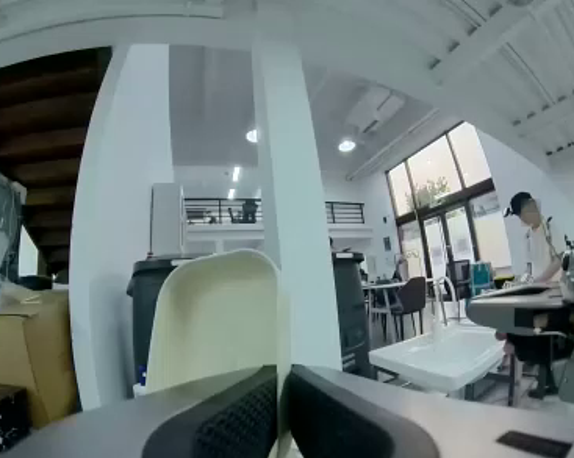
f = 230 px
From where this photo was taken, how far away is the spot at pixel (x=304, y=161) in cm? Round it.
97 cm
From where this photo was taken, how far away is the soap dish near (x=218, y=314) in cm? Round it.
13 cm
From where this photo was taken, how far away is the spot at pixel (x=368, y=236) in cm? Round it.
629 cm
